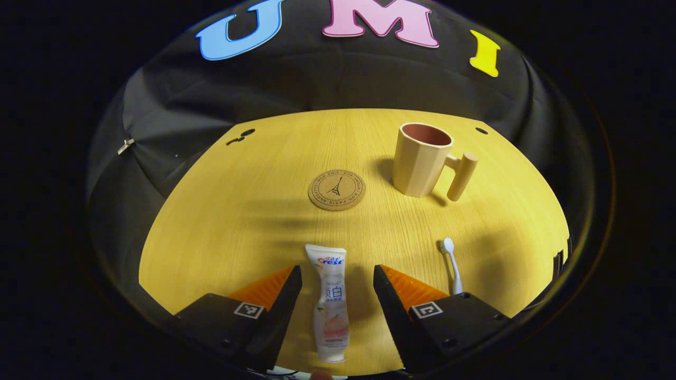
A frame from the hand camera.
- the round coaster at 336,188 aperture needed: 9.1 cm.
- the toothpaste at 327,257 compared to the round coaster at 336,188, nearer: The toothpaste.
